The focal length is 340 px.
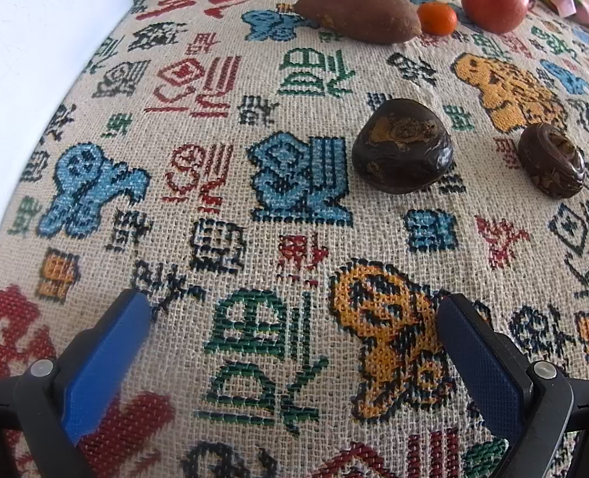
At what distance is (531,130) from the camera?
140 millimetres

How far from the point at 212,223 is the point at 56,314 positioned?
7.6 cm

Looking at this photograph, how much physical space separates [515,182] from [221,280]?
0.145m

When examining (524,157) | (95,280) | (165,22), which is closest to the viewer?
(95,280)

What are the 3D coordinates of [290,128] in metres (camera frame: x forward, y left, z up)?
(0.159, 0.002, 0.053)

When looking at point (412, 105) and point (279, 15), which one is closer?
point (412, 105)

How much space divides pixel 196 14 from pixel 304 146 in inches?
7.11

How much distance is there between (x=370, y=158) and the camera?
13.0 cm

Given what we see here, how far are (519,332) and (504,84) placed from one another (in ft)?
0.564

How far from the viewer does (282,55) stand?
0.194 meters

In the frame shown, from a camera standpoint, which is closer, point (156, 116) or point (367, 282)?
point (367, 282)

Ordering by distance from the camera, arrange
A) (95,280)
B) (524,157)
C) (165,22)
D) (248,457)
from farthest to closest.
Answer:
(165,22) > (524,157) > (95,280) > (248,457)

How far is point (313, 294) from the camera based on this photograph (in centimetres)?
11.9

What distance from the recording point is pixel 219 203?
13.7 cm

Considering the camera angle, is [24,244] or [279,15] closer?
[24,244]

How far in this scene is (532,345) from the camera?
10.6cm

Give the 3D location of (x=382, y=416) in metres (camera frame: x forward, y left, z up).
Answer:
(0.098, -0.028, -0.058)

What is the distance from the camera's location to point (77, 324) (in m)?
0.108

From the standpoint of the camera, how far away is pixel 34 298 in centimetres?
11.2

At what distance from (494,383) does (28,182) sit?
213 mm

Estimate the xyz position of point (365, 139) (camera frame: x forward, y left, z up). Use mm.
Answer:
(132, -29, 40)

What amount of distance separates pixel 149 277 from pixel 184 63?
0.478 feet

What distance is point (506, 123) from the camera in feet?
0.548
